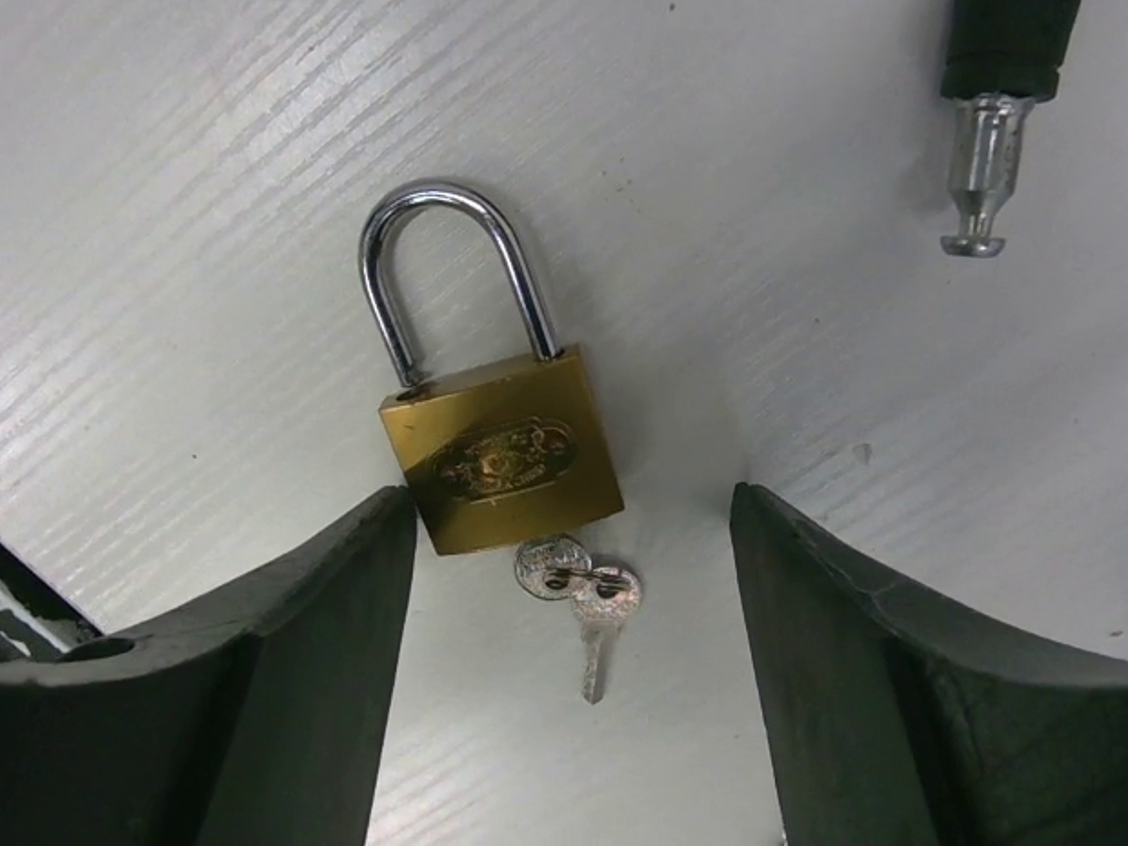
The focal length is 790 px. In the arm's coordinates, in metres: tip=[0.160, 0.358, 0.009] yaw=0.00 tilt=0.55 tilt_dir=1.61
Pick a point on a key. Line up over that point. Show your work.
Key: at (610, 595)
Where the gripper would land: (573, 500)
Gap right in the picture ≈ 0.008 m
Gap up in the picture ≈ -0.022 m
Picture right, in the arm's axes = (cos(yaw), sin(yaw)) = (cos(0.00), sin(0.00)) = (1.000, 0.000)
Picture up, in the arm's axes = (-sin(yaw), cos(yaw)) = (0.000, 1.000)
Move = gap right × picture right + gap up × picture up = 0.008 × (1.000, 0.000) + (-0.022) × (0.000, 1.000) = (0.008, -0.022) m
New position = tip + move = (0.160, 0.358) + (0.008, -0.022) = (0.168, 0.336) m
Distance to move = √(0.008² + (-0.022)²) = 0.023 m
Lined up before moving (within 0.02 m)? 0.023 ≥ 0.02, so no
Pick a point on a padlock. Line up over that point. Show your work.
Padlock: at (492, 426)
Where the gripper would land: (573, 500)
Gap right in the picture ≈ -0.013 m
Gap up in the picture ≈ 0.018 m
Picture right, in the arm's axes = (cos(yaw), sin(yaw)) = (cos(0.00), sin(0.00)) = (1.000, 0.000)
Picture up, in the arm's axes = (-sin(yaw), cos(yaw)) = (0.000, 1.000)
Move = gap right × picture right + gap up × picture up = -0.013 × (1.000, 0.000) + 0.018 × (0.000, 1.000) = (-0.013, 0.018) m
New position = tip + move = (0.160, 0.358) + (-0.013, 0.018) = (0.147, 0.376) m
Distance to move = √((-0.013)² + 0.018²) = 0.022 m
Lined up before moving (within 0.02 m)? 0.022 ≥ 0.02, so no
